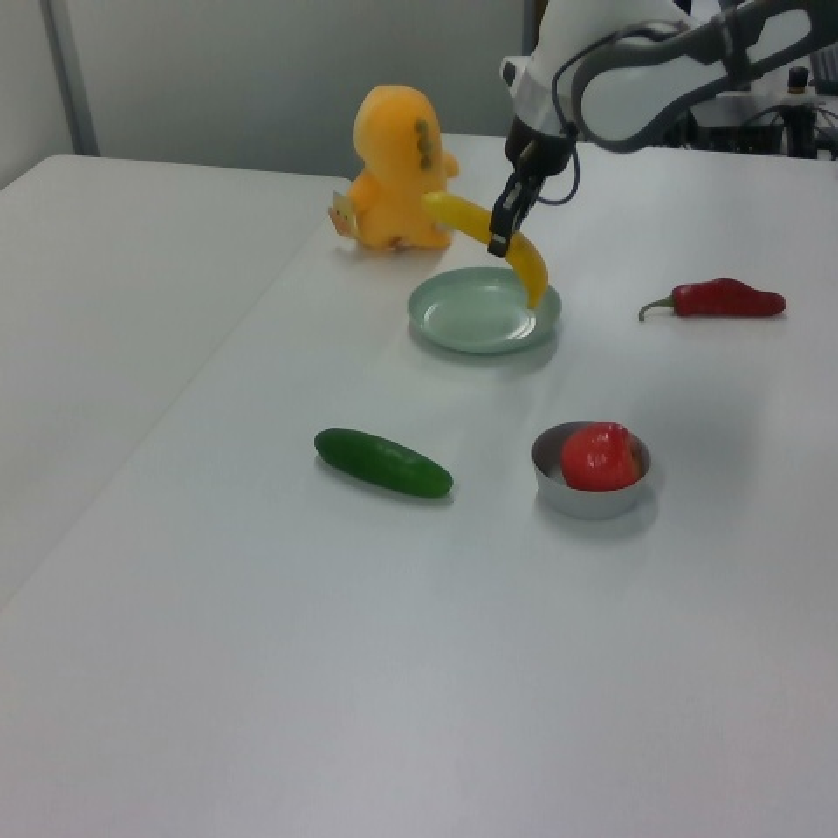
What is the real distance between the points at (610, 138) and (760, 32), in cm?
15.9
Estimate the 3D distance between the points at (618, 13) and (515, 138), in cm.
17.9
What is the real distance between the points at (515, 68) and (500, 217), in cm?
16.3
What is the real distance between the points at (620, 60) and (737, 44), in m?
0.104
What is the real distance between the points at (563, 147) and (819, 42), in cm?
31.1
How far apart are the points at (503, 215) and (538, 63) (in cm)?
17.5
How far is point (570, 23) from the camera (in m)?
1.068
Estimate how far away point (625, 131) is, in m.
1.009
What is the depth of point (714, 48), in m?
0.942
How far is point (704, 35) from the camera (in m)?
0.944
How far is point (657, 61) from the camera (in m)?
0.971
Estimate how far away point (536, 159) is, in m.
1.183
